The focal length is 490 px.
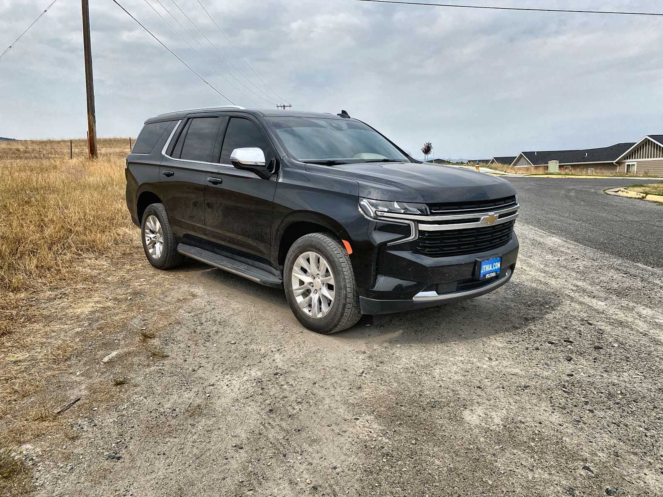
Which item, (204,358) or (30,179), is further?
(30,179)

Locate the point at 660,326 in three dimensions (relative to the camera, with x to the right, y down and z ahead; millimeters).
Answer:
(2814, 665, 4223)

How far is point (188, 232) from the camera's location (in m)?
5.71

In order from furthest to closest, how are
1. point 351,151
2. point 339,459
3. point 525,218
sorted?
point 525,218, point 351,151, point 339,459

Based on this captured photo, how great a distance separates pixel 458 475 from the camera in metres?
2.41

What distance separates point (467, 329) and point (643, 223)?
24.2 feet

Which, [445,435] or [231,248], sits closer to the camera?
[445,435]

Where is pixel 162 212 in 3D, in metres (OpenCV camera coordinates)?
(-2.09, -0.44, 6.10)

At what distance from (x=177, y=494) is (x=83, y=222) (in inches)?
275

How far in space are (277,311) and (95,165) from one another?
48.9 ft

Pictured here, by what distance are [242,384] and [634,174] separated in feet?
158

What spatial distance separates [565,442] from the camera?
2.65 m

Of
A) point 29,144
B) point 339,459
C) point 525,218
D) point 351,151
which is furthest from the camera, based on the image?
point 29,144

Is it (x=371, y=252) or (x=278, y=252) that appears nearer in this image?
(x=371, y=252)

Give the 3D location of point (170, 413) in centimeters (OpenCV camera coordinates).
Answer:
(-98, 101, 301)

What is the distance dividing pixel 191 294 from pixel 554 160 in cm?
7885

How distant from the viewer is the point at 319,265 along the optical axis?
4.07 m

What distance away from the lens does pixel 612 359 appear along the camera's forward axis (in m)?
3.61

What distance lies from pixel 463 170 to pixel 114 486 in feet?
12.5

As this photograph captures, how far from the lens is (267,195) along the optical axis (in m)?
4.54

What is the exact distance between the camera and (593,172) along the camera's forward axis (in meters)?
60.2

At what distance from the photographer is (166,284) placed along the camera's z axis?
19.0 ft

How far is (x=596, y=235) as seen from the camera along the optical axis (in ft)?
27.6
